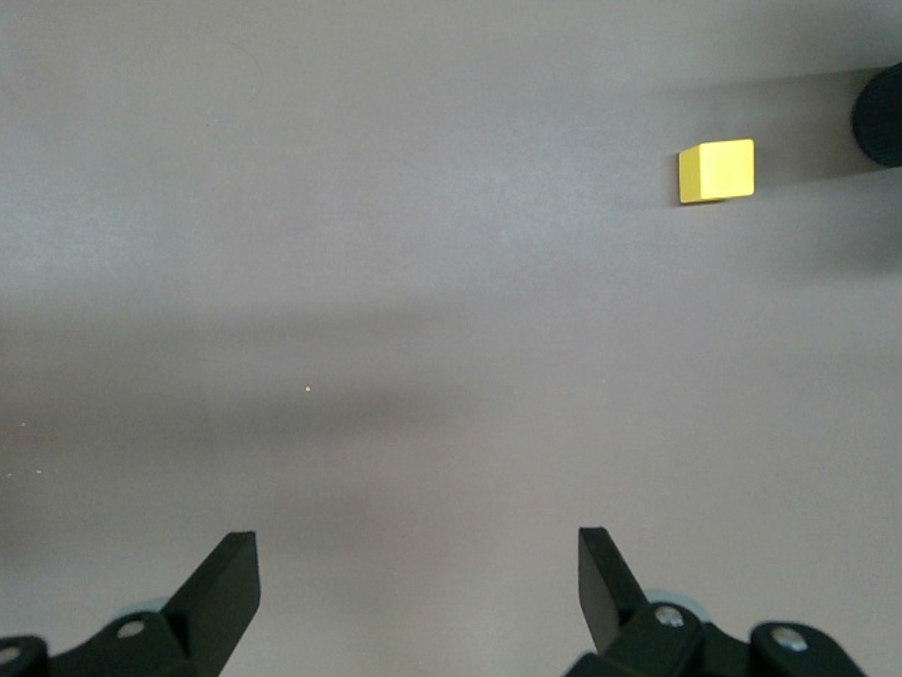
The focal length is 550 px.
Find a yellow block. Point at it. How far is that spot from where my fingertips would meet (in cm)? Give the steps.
Where the fingertips would meet: pixel (418, 539), depth ≈ 16.4 cm
Yellow block: pixel (716, 172), depth ≈ 49.3 cm
Forward = object depth - fingertip depth = 49.3 - 16.4 = 32.9 cm
Right of the fingertips ≈ 24.9 cm
Down from the fingertips ≈ -21.3 cm
Total distance = √(forward² + right² + down²) = √(32.9² + 24.9² + (-21.3)²) = 46.4 cm
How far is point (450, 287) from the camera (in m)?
0.561
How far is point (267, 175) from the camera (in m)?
0.543
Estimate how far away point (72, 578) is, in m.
0.617
